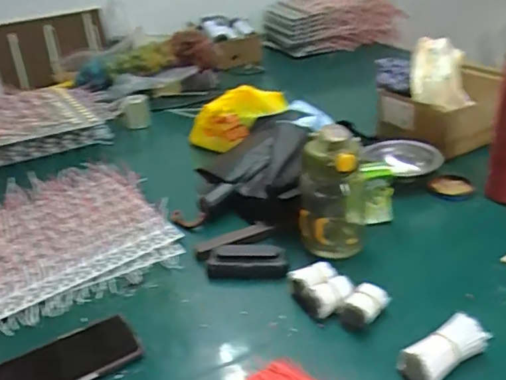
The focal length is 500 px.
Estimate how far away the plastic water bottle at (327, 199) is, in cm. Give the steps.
Edge pixels: (332, 123), (332, 259)
True size ≈ 17.8 cm
Size in pixels = 259 - 123 = 136 px
Depth = focal length * true size / size in pixels = 500 * 17.8 / 136 = 65.4 cm
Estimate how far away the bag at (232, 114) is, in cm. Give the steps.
Edge pixels: (196, 146), (274, 91)
True size ≈ 18.7 cm
Size in pixels = sqrt((274 - 196)^2 + (146 - 91)^2) = 95 px
Depth = focal length * true size / size in pixels = 500 * 18.7 / 95 = 98.4 cm
